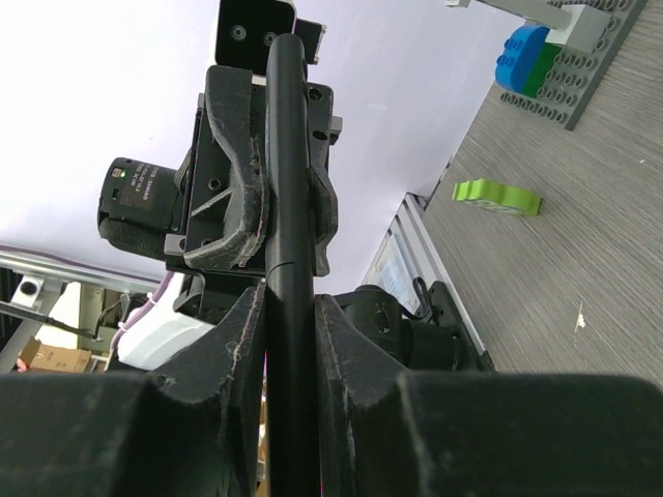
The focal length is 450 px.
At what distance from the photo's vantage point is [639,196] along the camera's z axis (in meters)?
0.341

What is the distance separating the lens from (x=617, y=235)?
35.0 centimetres

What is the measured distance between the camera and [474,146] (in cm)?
57.6

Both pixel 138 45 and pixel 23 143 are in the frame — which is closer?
pixel 138 45

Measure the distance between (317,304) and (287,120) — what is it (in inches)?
2.44

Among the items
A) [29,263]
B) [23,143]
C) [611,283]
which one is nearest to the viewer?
[611,283]

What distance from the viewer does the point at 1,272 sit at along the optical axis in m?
3.279

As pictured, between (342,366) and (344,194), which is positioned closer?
(342,366)

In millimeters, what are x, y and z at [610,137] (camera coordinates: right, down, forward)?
(225, -90, 377)

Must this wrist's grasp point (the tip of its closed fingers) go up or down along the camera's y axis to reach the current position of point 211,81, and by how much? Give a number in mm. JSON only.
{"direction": "up", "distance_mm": 98}

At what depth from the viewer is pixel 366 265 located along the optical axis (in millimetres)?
822

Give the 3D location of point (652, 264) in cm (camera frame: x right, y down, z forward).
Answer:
(21.8, 1.1, 31.9)

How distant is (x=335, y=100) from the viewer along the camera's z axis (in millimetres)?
644

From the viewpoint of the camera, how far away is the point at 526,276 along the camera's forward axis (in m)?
0.432

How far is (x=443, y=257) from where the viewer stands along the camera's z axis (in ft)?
1.925

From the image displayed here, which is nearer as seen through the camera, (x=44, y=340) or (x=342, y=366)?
(x=342, y=366)

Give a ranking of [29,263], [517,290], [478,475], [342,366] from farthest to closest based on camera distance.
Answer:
[29,263] → [517,290] → [342,366] → [478,475]

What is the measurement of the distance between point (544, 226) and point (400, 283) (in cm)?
27.9

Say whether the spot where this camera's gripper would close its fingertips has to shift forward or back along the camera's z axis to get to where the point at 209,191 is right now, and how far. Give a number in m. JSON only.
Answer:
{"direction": "forward", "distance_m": 0.061}

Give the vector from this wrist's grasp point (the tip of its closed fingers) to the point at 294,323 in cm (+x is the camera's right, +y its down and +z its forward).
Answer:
(0.4, 0.3, -2.7)

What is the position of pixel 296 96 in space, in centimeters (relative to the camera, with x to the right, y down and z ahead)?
(-1.2, -5.1, 15.1)

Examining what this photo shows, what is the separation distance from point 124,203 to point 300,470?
0.746ft

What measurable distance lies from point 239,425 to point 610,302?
350mm

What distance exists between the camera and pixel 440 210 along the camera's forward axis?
624mm

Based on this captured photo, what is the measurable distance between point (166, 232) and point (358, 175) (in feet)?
1.530

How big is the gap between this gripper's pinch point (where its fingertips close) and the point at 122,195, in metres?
0.184

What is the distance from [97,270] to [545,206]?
0.692 metres
